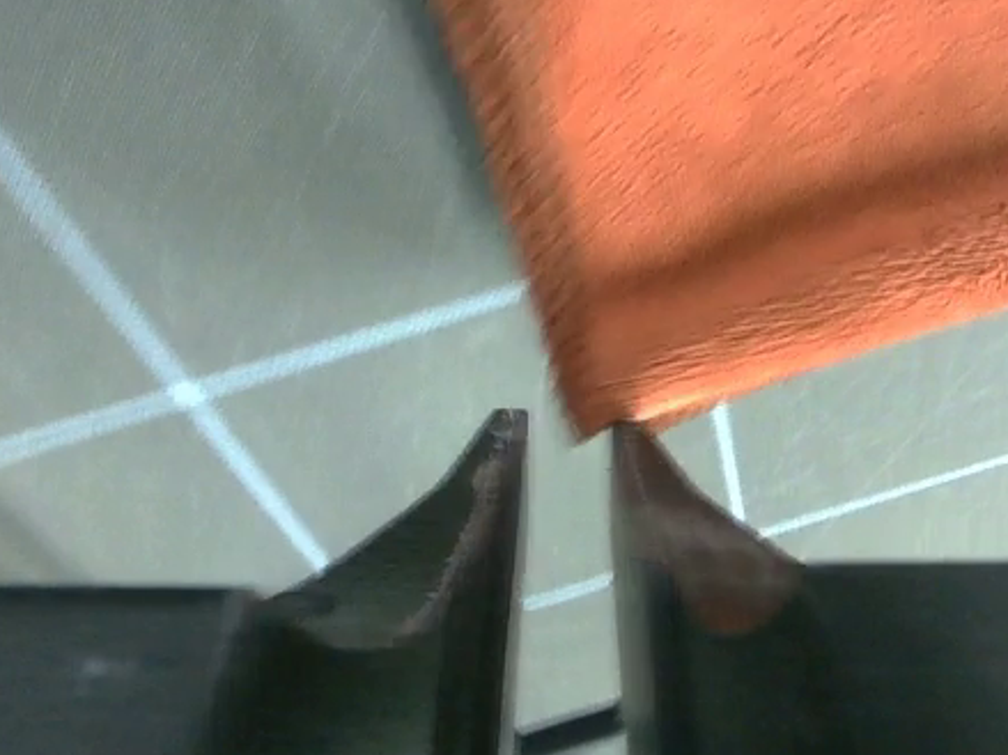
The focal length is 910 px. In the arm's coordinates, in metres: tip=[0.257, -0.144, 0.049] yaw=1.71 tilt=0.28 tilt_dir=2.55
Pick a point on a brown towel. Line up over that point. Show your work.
Brown towel: at (848, 58)
Spot straight below the gripper: (551, 370)
Error right in the picture: about 0.050 m
Error up in the picture: about 0.050 m
Picture right, in the arm's axes = (cos(yaw), sin(yaw)) = (cos(1.71), sin(1.71)) = (-0.139, 0.990)
Picture up, in the arm's axes = (-sin(yaw), cos(yaw)) = (-0.990, -0.139)
Move = error right * picture right + error up * picture up = 0.050 * (-0.139, 0.990) + 0.050 * (-0.990, -0.139) = (-0.056, 0.043) m
Goal = tip + move = (0.257, -0.144) + (-0.056, 0.043) = (0.201, -0.101) m
Length of the move = sqrt((-0.056)^2 + 0.043^2) = 0.071 m
Lined up to begin with (within 0.02 m)? 0.071 >= 0.02, so no
